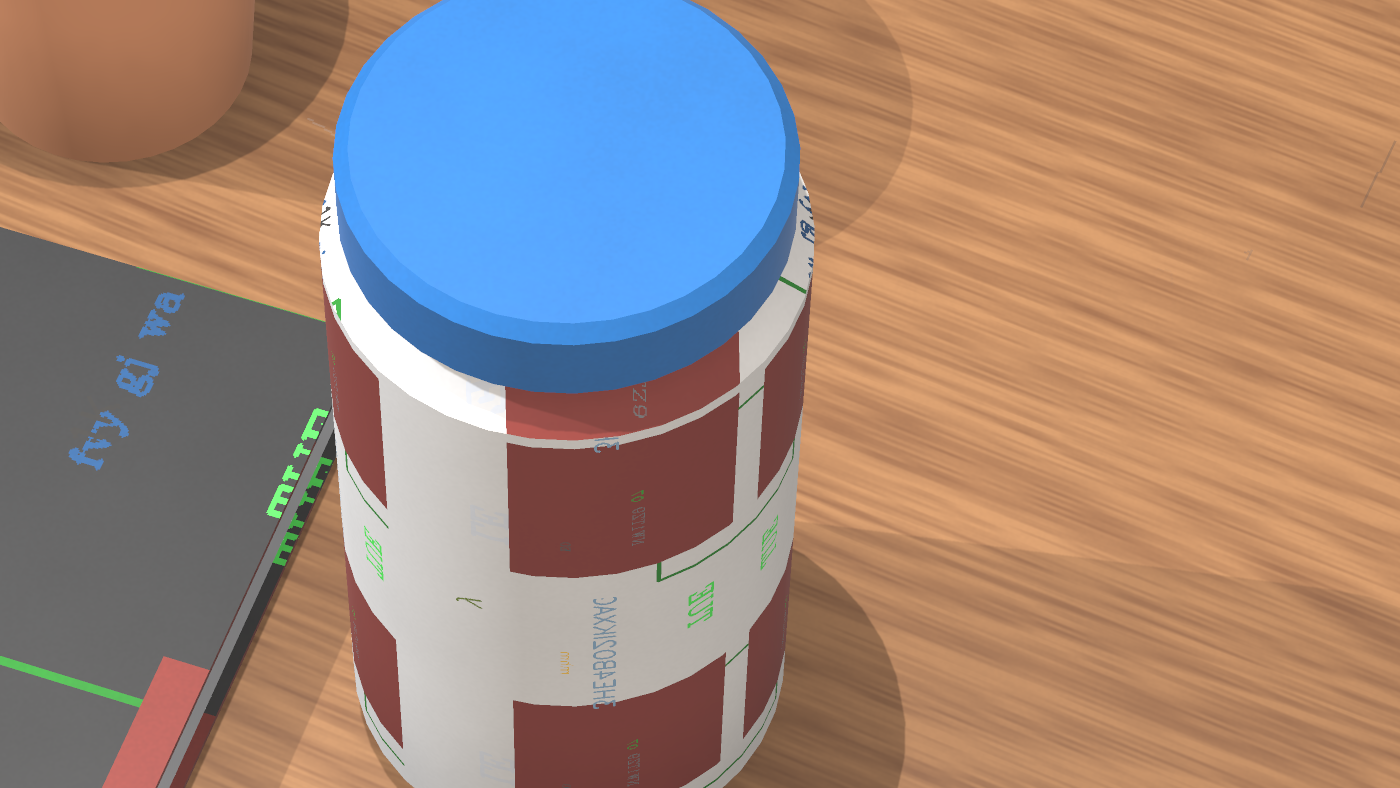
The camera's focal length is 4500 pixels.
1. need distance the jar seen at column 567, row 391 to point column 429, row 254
1.0 in
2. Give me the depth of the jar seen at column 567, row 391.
22.9 in
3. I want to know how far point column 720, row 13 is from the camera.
30.6 in
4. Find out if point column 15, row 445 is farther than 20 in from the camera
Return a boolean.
True
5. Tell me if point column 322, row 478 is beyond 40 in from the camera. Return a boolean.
False
